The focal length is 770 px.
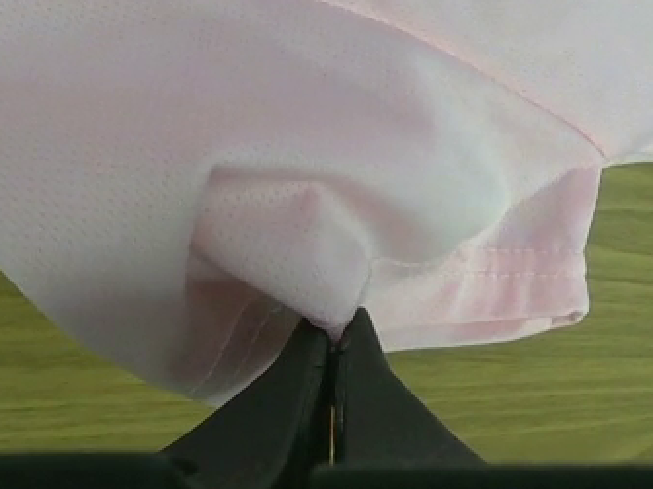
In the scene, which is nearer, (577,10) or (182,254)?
(182,254)

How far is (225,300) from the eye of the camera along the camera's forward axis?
0.161 m

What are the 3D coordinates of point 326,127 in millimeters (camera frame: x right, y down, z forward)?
(0, -26, 171)

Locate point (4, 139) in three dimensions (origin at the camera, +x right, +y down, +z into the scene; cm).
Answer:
(-6.4, -2.1, 15.5)

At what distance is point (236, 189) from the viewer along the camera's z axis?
0.162m

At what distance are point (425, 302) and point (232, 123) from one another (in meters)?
0.070

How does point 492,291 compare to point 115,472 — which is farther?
point 492,291

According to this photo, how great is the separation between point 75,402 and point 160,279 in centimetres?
5.4

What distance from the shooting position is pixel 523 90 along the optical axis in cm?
19.2

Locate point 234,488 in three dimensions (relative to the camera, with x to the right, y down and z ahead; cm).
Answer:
(-0.8, 2.1, 6.8)

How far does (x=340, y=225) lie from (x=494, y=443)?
0.124 m

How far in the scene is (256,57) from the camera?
16.6 centimetres

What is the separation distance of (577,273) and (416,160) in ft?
0.223

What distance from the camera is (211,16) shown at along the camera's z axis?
0.529 feet

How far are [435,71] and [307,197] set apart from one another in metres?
0.046

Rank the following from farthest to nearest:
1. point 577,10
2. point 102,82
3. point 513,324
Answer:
point 513,324
point 577,10
point 102,82

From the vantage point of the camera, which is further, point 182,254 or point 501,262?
point 501,262

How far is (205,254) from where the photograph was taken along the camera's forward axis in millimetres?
160

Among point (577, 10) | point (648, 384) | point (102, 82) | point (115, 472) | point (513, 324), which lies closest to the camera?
point (115, 472)

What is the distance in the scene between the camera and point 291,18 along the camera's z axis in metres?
0.166

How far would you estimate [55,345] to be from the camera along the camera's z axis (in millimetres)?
186

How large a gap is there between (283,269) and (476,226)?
6.2cm

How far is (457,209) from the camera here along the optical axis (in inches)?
7.27
